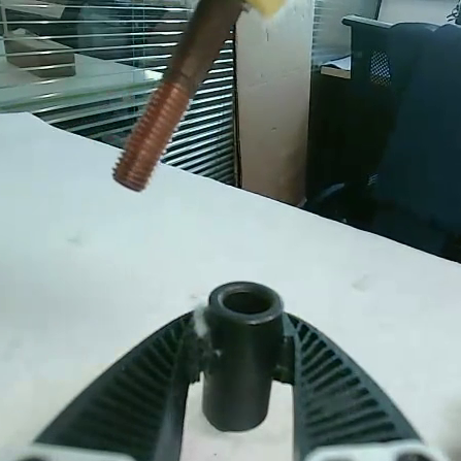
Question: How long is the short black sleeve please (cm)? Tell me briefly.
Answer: Estimated 4.2 cm.

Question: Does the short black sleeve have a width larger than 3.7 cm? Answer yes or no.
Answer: No.

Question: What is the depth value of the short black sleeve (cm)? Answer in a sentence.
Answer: It's roughly 11.7 cm from the lens.

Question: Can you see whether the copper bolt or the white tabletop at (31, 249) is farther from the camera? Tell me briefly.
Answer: The white tabletop.

